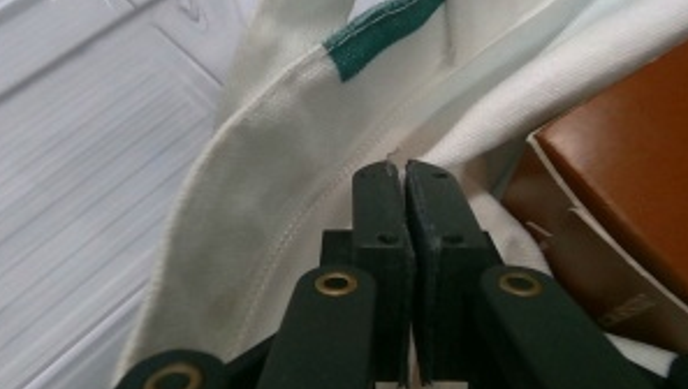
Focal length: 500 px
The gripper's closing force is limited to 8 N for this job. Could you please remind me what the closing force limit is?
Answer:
The closing force limit is 8 N.
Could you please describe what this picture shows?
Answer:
A black two-fingered gripper points toward off-white fabric with a green patch, with a brown box-like object on the right and a white ridged surface on the left.
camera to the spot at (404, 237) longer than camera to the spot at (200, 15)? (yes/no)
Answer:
No.
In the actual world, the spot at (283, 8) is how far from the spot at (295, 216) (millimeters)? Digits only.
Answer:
41
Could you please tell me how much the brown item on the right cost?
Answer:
I'm sorry, but the photo doesn't show its price.
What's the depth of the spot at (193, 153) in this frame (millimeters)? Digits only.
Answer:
167
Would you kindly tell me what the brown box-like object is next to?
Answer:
The off-white fabric.
